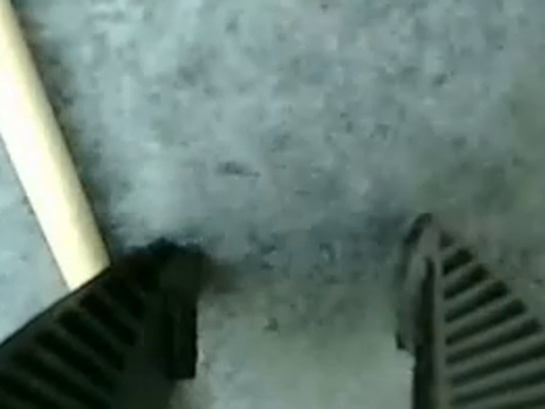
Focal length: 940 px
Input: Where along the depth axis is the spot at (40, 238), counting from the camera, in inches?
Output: 4
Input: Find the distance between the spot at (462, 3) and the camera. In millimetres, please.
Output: 99
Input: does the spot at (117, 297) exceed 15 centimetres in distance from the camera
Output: no
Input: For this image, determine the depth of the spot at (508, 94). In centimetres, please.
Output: 11
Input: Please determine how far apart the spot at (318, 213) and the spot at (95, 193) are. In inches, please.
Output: 1
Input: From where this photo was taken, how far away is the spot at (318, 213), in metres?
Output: 0.12
